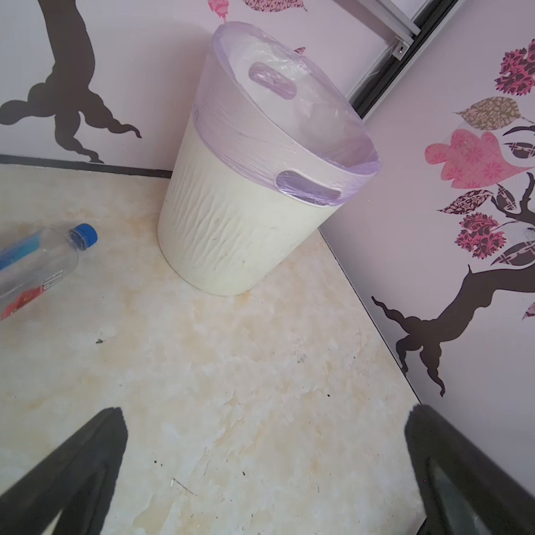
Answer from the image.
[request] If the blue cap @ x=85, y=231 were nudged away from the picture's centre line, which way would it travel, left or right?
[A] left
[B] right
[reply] A
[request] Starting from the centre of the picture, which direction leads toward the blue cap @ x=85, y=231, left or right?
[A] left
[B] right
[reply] A
